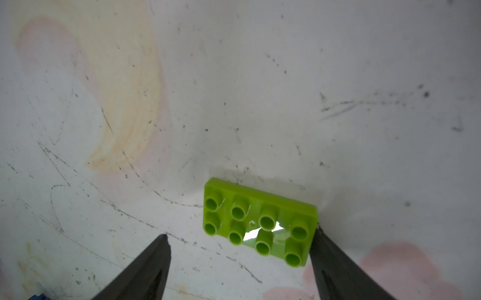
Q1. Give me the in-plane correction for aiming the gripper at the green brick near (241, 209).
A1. right: 1 millimetre, up: 15 millimetres

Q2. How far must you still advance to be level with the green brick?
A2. 9 millimetres

